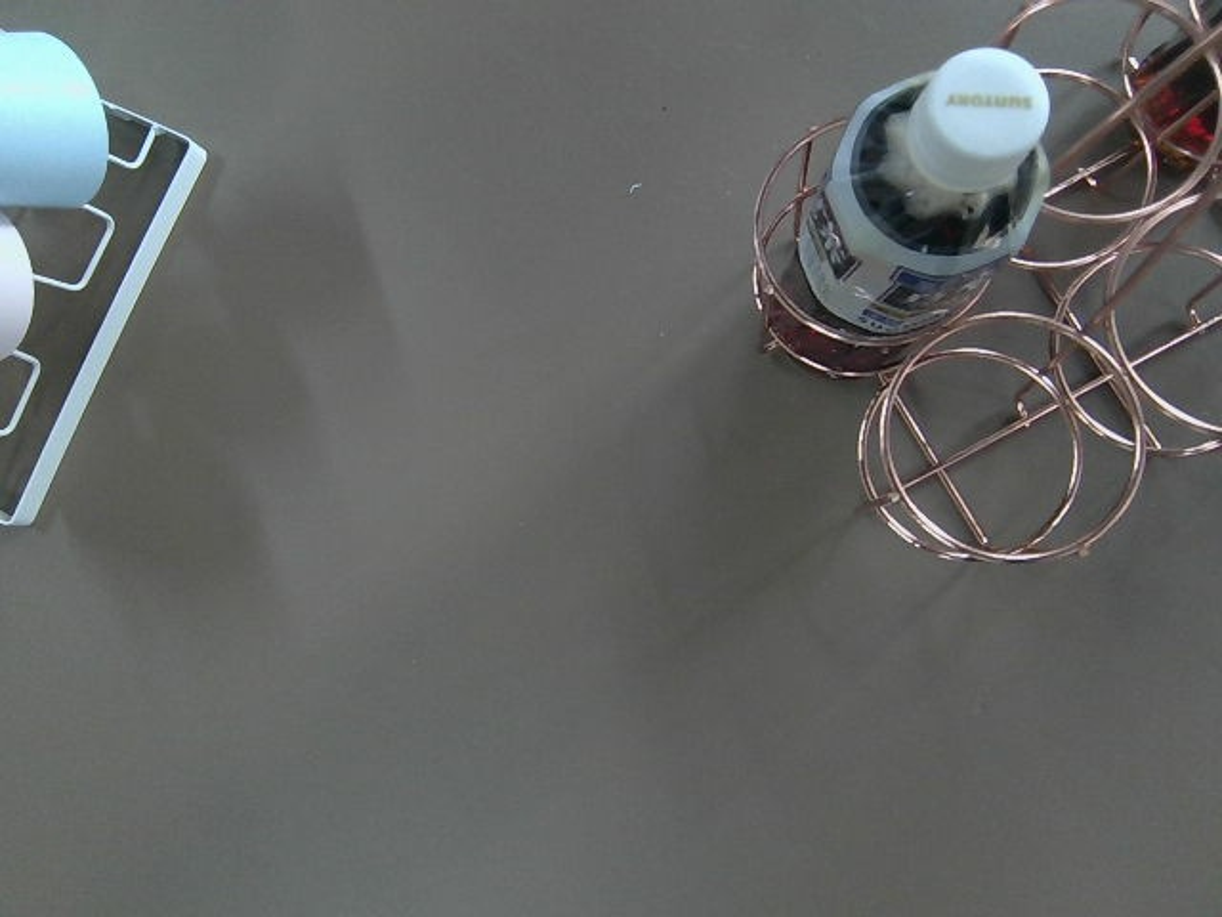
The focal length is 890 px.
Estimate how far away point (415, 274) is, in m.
0.459
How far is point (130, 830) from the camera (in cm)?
44.9
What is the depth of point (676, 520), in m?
0.429
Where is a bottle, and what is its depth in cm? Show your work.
Pixel: (927, 199)
Endpoints: (830, 166), (1007, 257)
Apparent size = sqrt((1007 - 830)^2 + (257 - 166)^2) = 199 px
Physical size ≈ 5.7 cm
Distance from the camera = focal length * physical size / apparent size = 890 * 5.7 / 199 = 25.5 cm
